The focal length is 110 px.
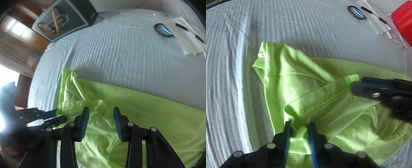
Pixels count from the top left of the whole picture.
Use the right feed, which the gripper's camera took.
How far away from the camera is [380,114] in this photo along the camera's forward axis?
175mm

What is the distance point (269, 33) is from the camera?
162 mm

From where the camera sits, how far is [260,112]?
0.410 ft

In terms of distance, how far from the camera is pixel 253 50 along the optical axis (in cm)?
14.5

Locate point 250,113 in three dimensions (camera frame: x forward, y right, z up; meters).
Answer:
(0.120, -0.074, -0.036)

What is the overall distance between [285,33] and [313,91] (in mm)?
116

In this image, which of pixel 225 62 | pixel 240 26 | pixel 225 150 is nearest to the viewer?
pixel 225 150

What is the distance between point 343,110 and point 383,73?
6.55 inches

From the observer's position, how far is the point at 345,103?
134 millimetres

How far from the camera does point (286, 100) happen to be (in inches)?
4.87

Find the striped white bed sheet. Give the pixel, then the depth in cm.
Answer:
(210,65), 11.7 cm

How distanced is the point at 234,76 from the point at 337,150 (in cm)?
15.3

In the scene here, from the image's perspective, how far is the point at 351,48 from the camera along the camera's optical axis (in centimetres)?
20.5

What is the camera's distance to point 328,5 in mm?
238

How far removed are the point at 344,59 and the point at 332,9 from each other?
158 millimetres

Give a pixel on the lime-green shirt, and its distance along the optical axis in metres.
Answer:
(316,101), 0.120 metres

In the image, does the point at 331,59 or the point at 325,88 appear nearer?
the point at 325,88

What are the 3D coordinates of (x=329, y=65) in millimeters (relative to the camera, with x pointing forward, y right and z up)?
(168, 32, 29)

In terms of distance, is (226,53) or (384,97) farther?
(226,53)
